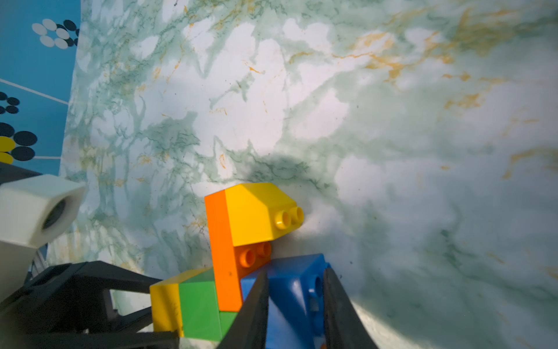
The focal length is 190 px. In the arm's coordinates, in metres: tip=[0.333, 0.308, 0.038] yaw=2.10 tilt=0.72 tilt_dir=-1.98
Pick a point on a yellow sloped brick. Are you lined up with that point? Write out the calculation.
Yellow sloped brick: at (256, 211)
Going straight down, the gripper lands at: (291, 282)
Error right in the image ≈ -0.016 m
Error up in the image ≈ 0.032 m
Image right, in the arm's axes = (cos(yaw), sin(yaw)) = (cos(2.10), sin(2.10)) = (-0.505, 0.863)
Image up, in the arm's axes = (-sin(yaw), cos(yaw)) = (-0.863, -0.505)
Move = error right * image right + error up * image up = -0.016 * (-0.505, 0.863) + 0.032 * (-0.863, -0.505) = (-0.020, -0.030) m
Goal = tip + move = (0.333, 0.308) + (-0.020, -0.030) = (0.313, 0.278) m
Distance to move = sqrt((-0.020)^2 + (-0.030)^2) = 0.036 m
Lined up (within 0.02 m)? 0.036 >= 0.02, so no
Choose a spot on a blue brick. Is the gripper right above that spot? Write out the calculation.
Blue brick: at (292, 287)
Going straight down, the gripper lands at: (291, 282)
Error right in the image ≈ 0.005 m
Error up in the image ≈ 0.002 m
Image right, in the arm's axes = (cos(yaw), sin(yaw)) = (cos(2.10), sin(2.10)) = (-0.505, 0.863)
Image up, in the arm's axes = (-sin(yaw), cos(yaw)) = (-0.863, -0.505)
Move = error right * image right + error up * image up = 0.005 * (-0.505, 0.863) + 0.002 * (-0.863, -0.505) = (-0.004, 0.003) m
Goal = tip + move = (0.333, 0.308) + (-0.004, 0.003) = (0.329, 0.311) m
Distance to move = sqrt((-0.004)^2 + 0.003^2) = 0.005 m
Lined up (within 0.02 m)? 0.005 < 0.02, so yes
